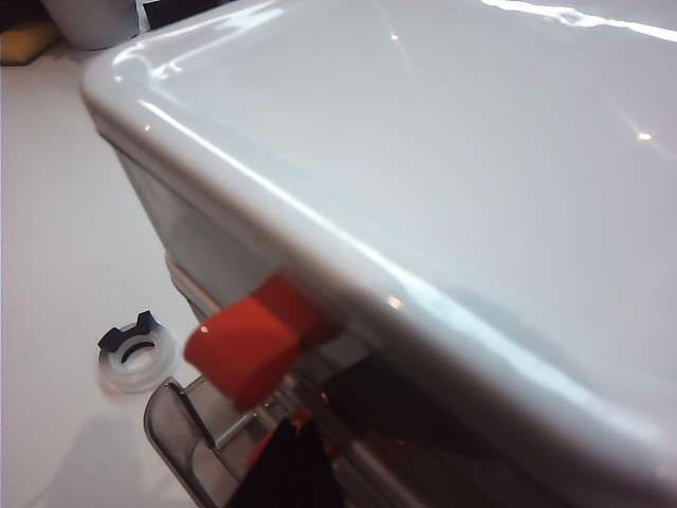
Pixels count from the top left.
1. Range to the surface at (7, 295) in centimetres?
~39.3 centimeters.
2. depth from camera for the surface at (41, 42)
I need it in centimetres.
~76.0 centimeters.
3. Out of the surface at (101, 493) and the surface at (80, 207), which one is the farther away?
The surface at (80, 207).
